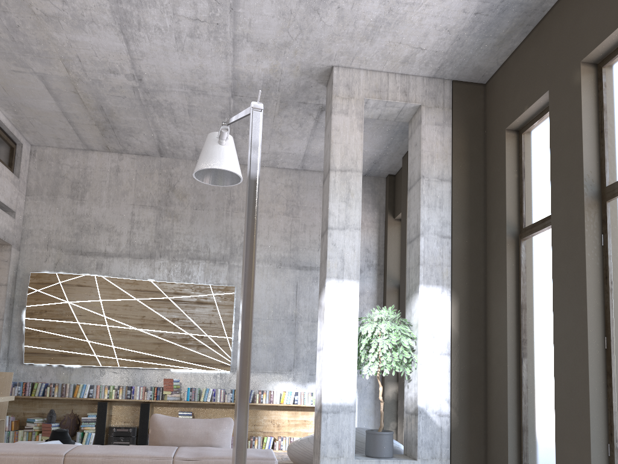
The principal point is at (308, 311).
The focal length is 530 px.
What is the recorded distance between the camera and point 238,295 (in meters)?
9.49

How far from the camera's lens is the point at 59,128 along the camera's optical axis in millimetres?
8591

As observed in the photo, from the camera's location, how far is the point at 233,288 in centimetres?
947

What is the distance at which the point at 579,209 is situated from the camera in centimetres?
480

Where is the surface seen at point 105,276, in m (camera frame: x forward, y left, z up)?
(9.00, 3.45, 0.60)

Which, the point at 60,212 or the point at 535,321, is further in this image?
the point at 60,212

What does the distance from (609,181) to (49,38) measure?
248 inches

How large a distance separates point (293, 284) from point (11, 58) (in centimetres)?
531

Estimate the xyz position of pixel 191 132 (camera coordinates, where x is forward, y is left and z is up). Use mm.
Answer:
(8542, 1904, 2899)

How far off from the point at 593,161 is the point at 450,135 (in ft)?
7.33

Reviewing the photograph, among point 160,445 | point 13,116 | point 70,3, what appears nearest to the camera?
point 160,445

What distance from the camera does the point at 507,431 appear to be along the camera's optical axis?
582 cm

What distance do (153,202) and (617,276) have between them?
24.6 ft

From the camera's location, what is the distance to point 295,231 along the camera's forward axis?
9.78m

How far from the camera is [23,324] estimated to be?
29.3ft

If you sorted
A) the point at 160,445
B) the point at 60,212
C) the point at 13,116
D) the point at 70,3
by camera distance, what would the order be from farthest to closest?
1. the point at 60,212
2. the point at 13,116
3. the point at 70,3
4. the point at 160,445

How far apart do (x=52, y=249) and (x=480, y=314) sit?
280 inches

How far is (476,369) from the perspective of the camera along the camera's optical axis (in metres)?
6.38

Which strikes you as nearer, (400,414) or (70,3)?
(70,3)

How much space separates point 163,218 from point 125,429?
12.2 feet

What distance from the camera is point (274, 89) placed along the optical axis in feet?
23.5

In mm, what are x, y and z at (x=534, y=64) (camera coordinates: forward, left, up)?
(5685, -2421, 2649)

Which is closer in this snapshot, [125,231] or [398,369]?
[398,369]
